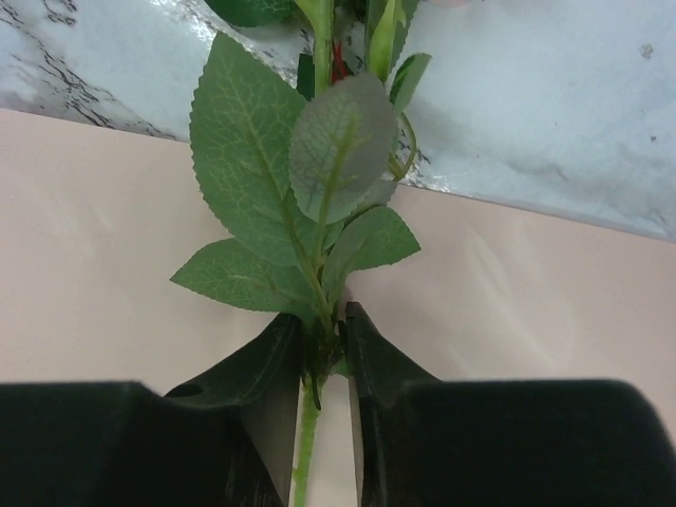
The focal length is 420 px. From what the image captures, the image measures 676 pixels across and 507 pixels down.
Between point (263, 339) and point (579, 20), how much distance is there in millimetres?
136

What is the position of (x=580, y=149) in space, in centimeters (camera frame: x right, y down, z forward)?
(8.1, -3.6, 13.9)

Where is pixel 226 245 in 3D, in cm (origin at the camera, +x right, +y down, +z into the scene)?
(-3.5, -0.3, 12.6)

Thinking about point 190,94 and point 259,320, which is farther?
point 259,320

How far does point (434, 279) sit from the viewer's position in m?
0.150

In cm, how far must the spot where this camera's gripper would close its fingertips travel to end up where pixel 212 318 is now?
4.2

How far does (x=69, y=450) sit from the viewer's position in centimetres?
3.1

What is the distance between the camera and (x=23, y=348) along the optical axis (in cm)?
15.6

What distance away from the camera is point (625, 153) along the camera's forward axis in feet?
0.459

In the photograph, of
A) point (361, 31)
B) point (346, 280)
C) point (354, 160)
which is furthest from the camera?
point (346, 280)

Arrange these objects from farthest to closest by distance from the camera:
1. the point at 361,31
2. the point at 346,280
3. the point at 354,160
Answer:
the point at 346,280, the point at 361,31, the point at 354,160

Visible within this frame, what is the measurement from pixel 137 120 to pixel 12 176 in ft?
0.157

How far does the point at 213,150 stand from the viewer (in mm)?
105

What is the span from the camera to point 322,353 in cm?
13.7

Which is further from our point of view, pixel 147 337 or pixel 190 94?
pixel 147 337

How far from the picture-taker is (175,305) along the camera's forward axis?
0.152 meters

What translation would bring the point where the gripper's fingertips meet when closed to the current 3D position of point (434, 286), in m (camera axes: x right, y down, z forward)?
(0.040, -0.008, 0.002)

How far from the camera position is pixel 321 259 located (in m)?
0.119

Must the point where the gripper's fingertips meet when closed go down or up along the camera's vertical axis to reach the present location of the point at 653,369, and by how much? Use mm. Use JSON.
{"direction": "down", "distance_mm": 26}

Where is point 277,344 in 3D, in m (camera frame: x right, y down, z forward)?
(-0.015, 0.022, 0.101)

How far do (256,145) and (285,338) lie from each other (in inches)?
1.95

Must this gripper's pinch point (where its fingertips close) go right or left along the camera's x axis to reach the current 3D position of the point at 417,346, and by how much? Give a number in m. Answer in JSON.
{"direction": "right", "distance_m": 0.035}

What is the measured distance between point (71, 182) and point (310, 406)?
113 millimetres

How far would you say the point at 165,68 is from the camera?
130 mm

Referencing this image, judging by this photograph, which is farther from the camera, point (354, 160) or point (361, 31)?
point (361, 31)

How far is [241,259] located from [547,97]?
0.112 m
